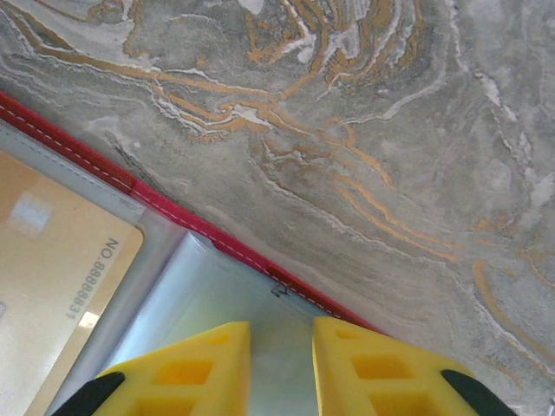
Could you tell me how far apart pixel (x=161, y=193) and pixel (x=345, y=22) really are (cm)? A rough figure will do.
7 cm
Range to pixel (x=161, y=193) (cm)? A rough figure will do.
10 cm
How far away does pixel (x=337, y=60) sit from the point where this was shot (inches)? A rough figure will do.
4 in
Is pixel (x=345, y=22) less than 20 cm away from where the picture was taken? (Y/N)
Y
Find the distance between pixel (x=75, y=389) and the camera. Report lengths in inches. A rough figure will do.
4 in
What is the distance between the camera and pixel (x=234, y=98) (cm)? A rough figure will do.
9 cm
